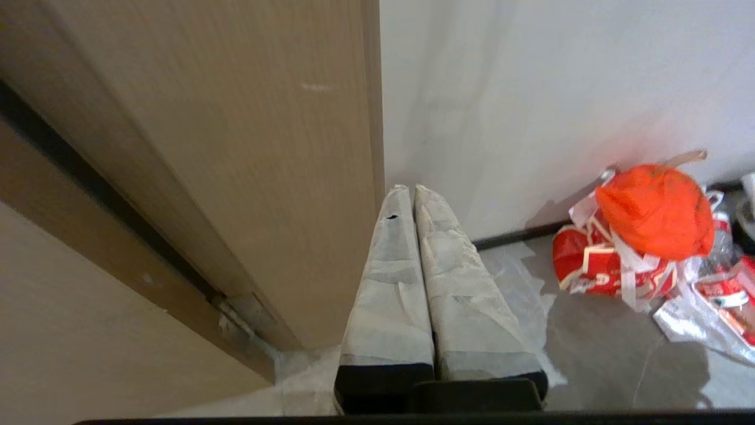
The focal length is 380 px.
the orange bag, width
I need it in mm. Format: JSON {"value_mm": 179}
What distance is the orange bag from the camera at? I need it in mm. Format: JSON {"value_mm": 688}
